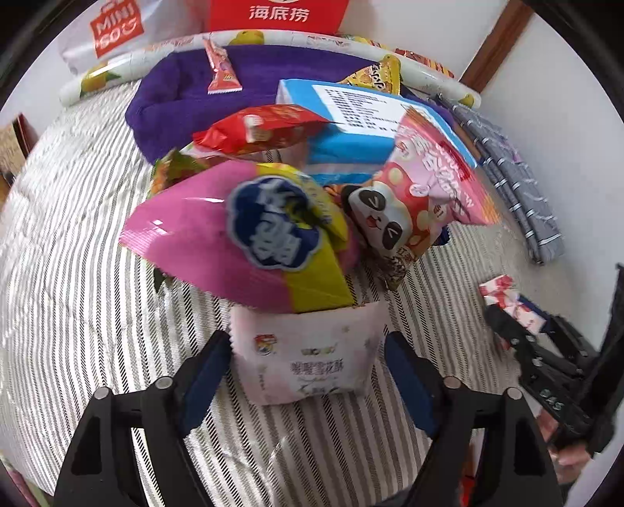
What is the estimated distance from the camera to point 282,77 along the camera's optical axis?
0.240 m

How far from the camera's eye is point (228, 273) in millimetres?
82

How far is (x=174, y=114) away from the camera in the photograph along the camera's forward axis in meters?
0.133

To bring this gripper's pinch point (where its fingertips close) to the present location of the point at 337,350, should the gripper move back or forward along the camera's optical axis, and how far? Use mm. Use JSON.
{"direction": "back", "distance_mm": 27}

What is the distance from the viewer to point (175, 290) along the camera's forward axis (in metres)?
0.120

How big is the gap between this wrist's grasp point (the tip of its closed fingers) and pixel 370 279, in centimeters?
5.4

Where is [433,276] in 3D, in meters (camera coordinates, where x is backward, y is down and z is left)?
(-0.163, 0.004, -0.095)

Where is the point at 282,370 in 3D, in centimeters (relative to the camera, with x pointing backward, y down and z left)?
(-10.0, 4.4, 1.1)

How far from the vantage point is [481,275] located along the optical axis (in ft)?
0.590

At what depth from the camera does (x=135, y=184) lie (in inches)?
5.56

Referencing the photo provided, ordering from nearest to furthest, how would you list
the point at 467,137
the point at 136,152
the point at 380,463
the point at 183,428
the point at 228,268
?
the point at 183,428
the point at 228,268
the point at 380,463
the point at 136,152
the point at 467,137

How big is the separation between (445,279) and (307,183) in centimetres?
14.1

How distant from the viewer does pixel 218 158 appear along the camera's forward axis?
0.114 metres

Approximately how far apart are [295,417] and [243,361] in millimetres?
44

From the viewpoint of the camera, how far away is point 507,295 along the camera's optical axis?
154 mm

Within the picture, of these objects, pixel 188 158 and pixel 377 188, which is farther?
pixel 377 188

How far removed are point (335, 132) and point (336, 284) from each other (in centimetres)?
8.3

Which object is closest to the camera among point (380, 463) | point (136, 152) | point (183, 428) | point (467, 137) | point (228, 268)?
point (183, 428)

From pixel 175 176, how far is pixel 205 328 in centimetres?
7.8

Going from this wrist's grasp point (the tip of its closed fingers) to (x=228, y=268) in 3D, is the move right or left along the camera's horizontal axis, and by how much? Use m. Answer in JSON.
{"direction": "left", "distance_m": 0.028}

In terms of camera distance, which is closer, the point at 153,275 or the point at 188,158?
the point at 188,158

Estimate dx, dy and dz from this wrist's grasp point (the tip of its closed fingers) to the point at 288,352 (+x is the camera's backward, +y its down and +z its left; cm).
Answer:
(3.1, 0.1, 0.8)

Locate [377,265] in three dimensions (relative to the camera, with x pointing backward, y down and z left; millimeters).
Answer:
(-141, -3, -42)

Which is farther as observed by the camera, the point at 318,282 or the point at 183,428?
the point at 318,282

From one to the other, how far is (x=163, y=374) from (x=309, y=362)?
0.261 feet

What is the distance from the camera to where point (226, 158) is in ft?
0.378

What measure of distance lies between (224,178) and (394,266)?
10.0 cm
